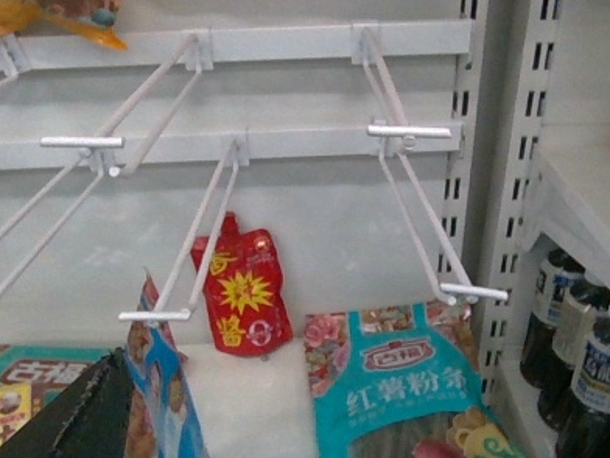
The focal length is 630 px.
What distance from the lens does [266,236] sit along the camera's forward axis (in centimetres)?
68.2

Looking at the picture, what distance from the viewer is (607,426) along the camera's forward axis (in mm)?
575

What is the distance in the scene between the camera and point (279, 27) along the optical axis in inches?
22.47

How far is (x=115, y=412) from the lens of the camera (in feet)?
0.307

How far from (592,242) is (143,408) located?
14.83 inches

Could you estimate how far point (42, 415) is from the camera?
0.082 m

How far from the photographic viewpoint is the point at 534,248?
69.7cm

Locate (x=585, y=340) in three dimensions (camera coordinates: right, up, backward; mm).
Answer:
(262, -104, -570)

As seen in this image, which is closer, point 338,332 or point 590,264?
point 590,264

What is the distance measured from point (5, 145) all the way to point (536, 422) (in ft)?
2.059

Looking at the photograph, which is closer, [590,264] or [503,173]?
[590,264]

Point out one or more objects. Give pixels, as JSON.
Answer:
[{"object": "peg hooks", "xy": [416, 184]}]

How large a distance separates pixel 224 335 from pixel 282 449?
0.534ft

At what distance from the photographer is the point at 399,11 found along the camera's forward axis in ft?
1.895

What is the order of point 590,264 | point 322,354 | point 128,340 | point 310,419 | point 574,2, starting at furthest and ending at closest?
point 322,354 → point 310,419 → point 574,2 → point 590,264 → point 128,340

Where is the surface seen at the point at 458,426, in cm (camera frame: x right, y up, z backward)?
(13.9, -18.0, -55.9)

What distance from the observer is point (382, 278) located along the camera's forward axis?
72.8cm

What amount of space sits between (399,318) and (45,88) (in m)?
0.442
